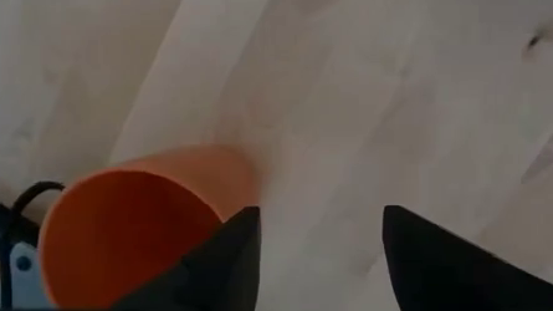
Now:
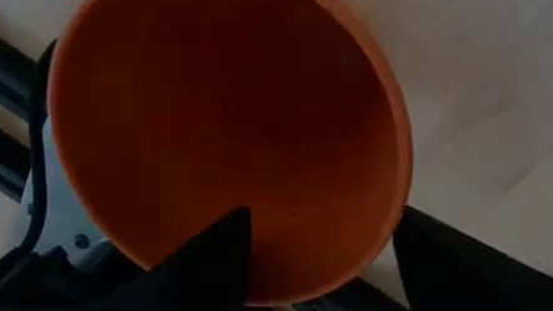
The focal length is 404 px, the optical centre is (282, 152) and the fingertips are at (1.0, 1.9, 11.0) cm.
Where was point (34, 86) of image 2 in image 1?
[7, 227]
